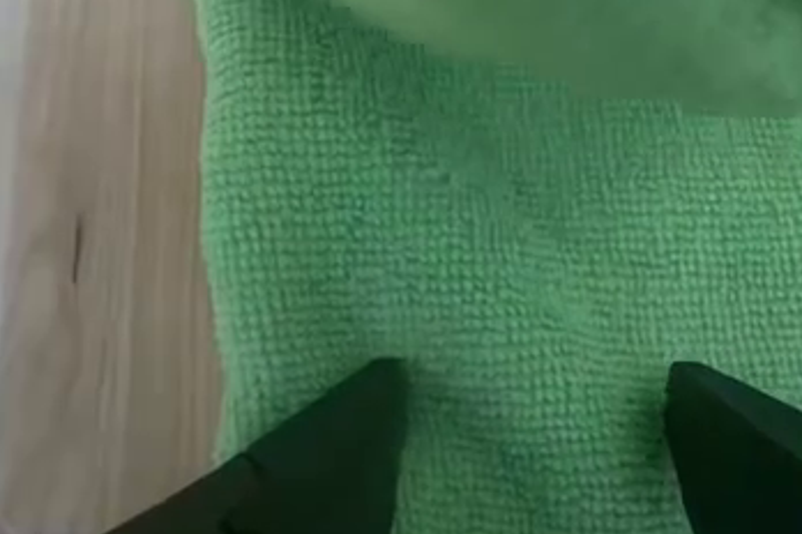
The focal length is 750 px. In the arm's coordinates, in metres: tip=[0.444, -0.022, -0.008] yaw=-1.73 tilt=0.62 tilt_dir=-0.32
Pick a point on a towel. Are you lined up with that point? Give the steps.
Towel: pixel (528, 279)
Where the gripper would land if it went straight down: (535, 386)
Offset right in the picture: about -0.001 m
Offset up in the picture: about 0.016 m
Picture right, in the arm's axes = (cos(yaw), sin(yaw)) = (cos(-1.73), sin(-1.73)) = (-0.159, -0.987)
Picture up, in the arm's axes = (-sin(yaw), cos(yaw)) = (0.987, -0.159)
Move = offset right * picture right + offset up * picture up = -0.001 * (-0.159, -0.987) + 0.016 * (0.987, -0.159) = (0.016, -0.002) m
Target = tip + move = (0.444, -0.022) + (0.016, -0.002) = (0.460, -0.024) m
Length of the move = sqrt(0.016^2 + (-0.002)^2) = 0.016 m
Lined up (within 0.02 m)? 0.016 < 0.02, so yes
